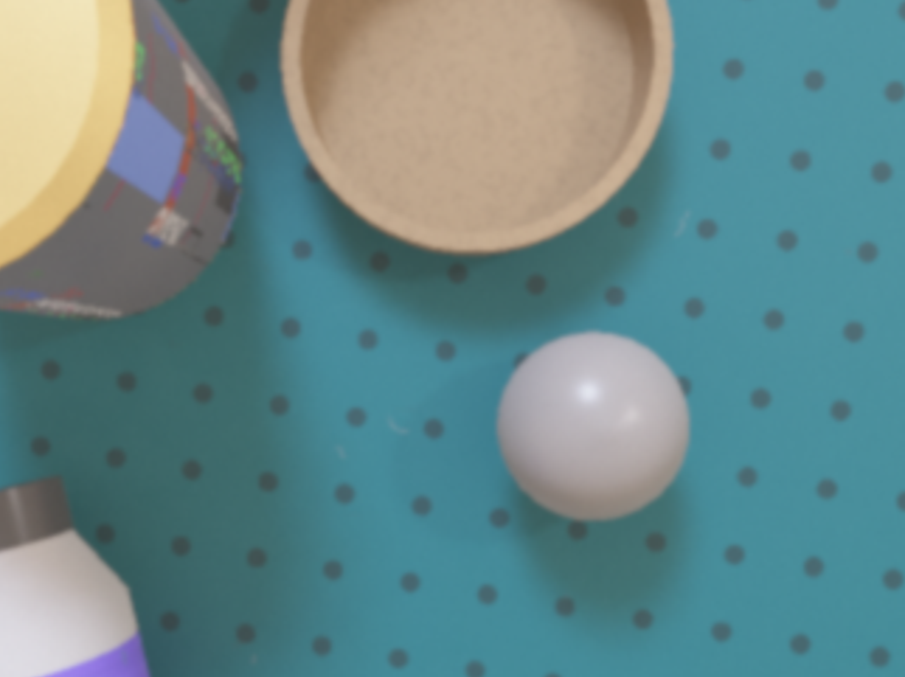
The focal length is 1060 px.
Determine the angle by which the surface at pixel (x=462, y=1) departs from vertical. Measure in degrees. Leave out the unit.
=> 90
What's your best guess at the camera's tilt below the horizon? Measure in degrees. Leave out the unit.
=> 87
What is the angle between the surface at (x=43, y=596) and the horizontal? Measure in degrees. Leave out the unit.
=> 44
